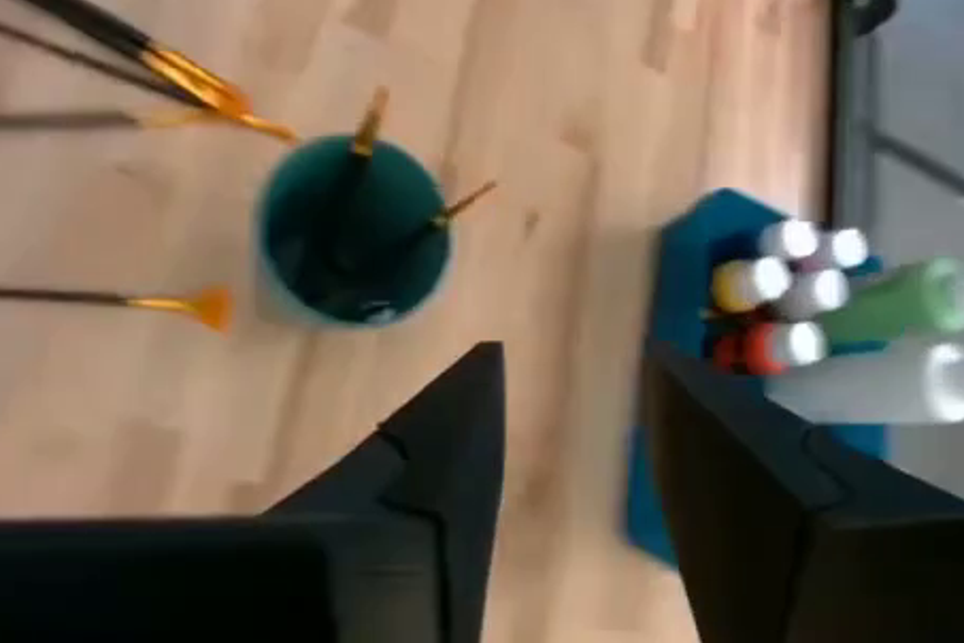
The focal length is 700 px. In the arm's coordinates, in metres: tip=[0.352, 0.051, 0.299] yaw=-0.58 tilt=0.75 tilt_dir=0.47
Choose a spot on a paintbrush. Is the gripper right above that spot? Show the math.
Paintbrush: pixel (207, 305)
Where the gripper would land: (302, 431)
Gap right in the picture ≈ -0.055 m
Gap up in the picture ≈ 0.066 m
Picture right, in the arm's axes = (cos(yaw), sin(yaw)) = (cos(-0.58), sin(-0.58)) = (0.836, -0.548)
Picture up, in the arm's axes = (-sin(yaw), cos(yaw)) = (0.548, 0.836)
Move = gap right × picture right + gap up × picture up = -0.055 × (0.836, -0.548) + 0.066 × (0.548, 0.836) = (-0.010, 0.085) m
Goal = tip + move = (0.352, 0.051) + (-0.010, 0.085) = (0.342, 0.136) m
Distance to move = √((-0.010)² + 0.085²) = 0.086 m
Lined up (within 0.02 m)? 0.086 ≥ 0.02, so no
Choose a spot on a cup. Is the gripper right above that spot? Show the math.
Cup: pixel (377, 275)
Where the gripper would land: (302, 431)
Gap right in the picture ≈ 0.021 m
Gap up in the picture ≈ 0.074 m
Picture right, in the arm's axes = (cos(yaw), sin(yaw)) = (cos(-0.58), sin(-0.58)) = (0.836, -0.548)
Picture up, in the arm's axes = (-sin(yaw), cos(yaw)) = (0.548, 0.836)
Move = gap right × picture right + gap up × picture up = 0.021 × (0.836, -0.548) + 0.074 × (0.548, 0.836) = (0.058, 0.050) m
Goal = tip + move = (0.352, 0.051) + (0.058, 0.050) = (0.410, 0.101) m
Distance to move = √(0.058² + 0.050²) = 0.077 m
Lined up (within 0.02 m)? 0.077 ≥ 0.02, so no
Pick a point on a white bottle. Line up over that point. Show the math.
White bottle: pixel (920, 382)
Where the gripper would land: (302, 431)
Gap right in the picture ≈ 0.357 m
Gap up in the picture ≈ 0.030 m
Picture right, in the arm's axes = (cos(yaw), sin(yaw)) = (cos(-0.58), sin(-0.58)) = (0.836, -0.548)
Picture up, in the arm's axes = (-sin(yaw), cos(yaw)) = (0.548, 0.836)
Move = gap right × picture right + gap up × picture up = 0.357 × (0.836, -0.548) + 0.030 × (0.548, 0.836) = (0.315, -0.171) m
Goal = tip + move = (0.352, 0.051) + (0.315, -0.171) = (0.667, -0.120) m
Distance to move = √(0.315² + (-0.171)²) = 0.358 m
Lined up before moving (within 0.02 m)? 0.358 ≥ 0.02, so no
